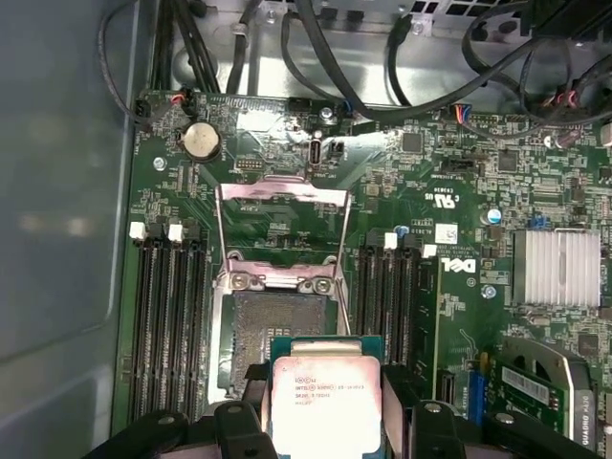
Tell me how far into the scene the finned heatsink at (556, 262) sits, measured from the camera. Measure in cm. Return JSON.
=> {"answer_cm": 21.4}
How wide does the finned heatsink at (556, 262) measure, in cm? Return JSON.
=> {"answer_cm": 4.9}
